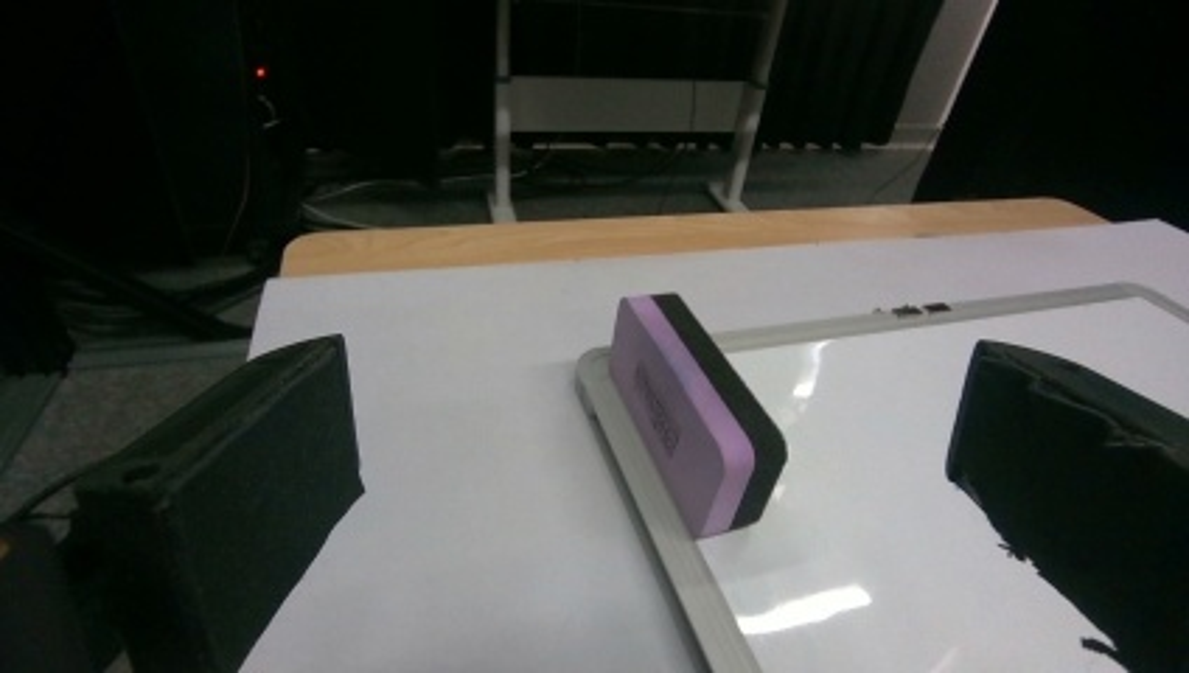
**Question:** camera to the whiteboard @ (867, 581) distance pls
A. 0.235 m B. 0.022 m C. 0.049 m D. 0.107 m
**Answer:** A

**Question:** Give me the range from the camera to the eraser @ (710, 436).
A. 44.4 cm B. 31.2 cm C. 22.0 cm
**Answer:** C

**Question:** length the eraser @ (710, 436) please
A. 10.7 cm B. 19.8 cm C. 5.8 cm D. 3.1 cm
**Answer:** A

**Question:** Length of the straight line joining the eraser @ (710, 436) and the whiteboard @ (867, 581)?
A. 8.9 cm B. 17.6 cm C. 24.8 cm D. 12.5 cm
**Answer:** A

